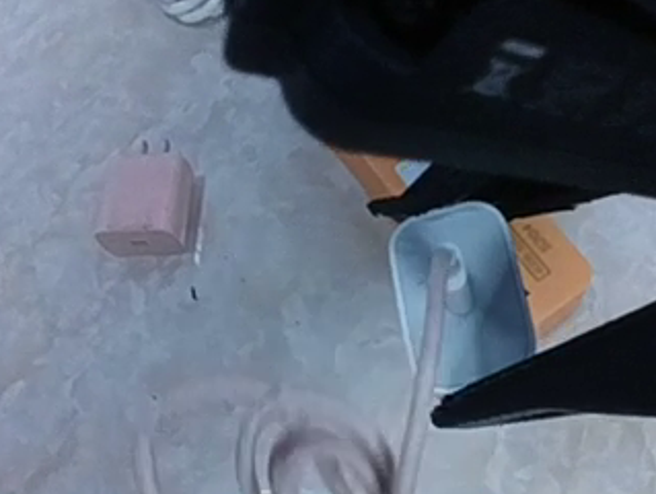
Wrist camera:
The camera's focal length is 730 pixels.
Point (87, 301) is at a depth of 13.7 in.
Comparing point (40, 136) with point (609, 227), the object at greater depth is point (40, 136).
The distance separating point (153, 435) and point (570, 418) is roughly 7.3 in.
The estimated depth of point (570, 418) from the camera is 11.6 in.
